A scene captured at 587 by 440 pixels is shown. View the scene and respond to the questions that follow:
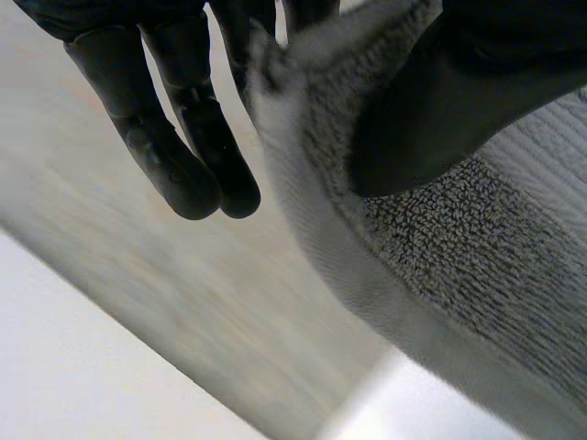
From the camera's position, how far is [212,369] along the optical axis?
549 millimetres

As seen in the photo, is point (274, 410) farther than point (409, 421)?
Yes

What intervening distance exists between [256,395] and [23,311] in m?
0.36

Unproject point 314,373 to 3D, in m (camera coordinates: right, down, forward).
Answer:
(0.031, 0.235, 0.560)

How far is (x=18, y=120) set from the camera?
50.1 cm

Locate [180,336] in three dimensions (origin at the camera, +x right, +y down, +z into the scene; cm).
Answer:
(-17.3, 17.2, 54.3)

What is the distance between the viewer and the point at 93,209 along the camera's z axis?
0.52 m

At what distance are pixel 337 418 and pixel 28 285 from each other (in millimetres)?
503

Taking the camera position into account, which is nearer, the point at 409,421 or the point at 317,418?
the point at 409,421

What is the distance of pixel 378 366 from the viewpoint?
565mm

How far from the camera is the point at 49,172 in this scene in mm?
510

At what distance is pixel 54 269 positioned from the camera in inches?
20.57

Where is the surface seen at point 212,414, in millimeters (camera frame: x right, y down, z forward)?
(-115, 270, 503)

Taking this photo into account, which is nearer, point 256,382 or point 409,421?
point 409,421

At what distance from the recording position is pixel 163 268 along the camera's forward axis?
53.2 cm

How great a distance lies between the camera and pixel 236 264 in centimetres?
53.9

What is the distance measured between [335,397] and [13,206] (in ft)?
1.83

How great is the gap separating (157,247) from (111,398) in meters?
0.22

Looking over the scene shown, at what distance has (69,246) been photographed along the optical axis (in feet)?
1.71

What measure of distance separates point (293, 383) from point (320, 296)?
0.14 m

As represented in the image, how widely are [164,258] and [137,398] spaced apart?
0.665 ft
